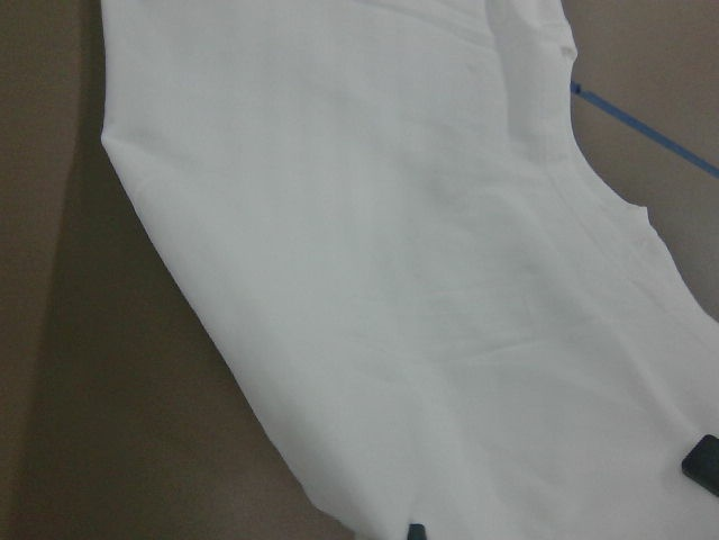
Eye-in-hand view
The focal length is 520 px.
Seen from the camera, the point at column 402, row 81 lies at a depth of 34 centimeters.
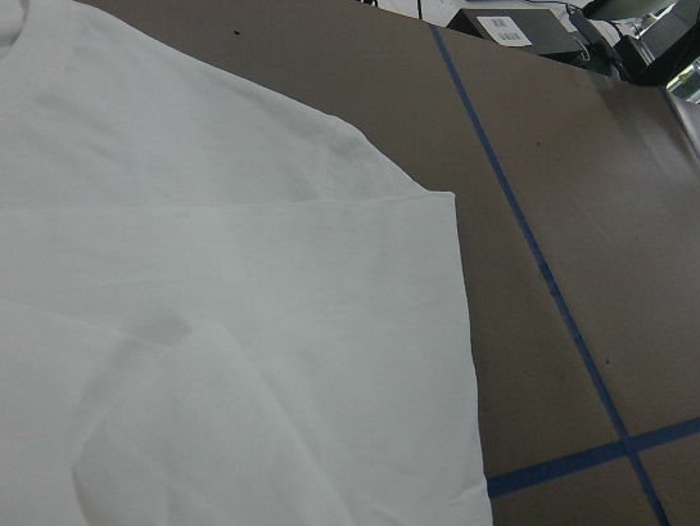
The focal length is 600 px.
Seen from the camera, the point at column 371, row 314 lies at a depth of 34 centimeters.
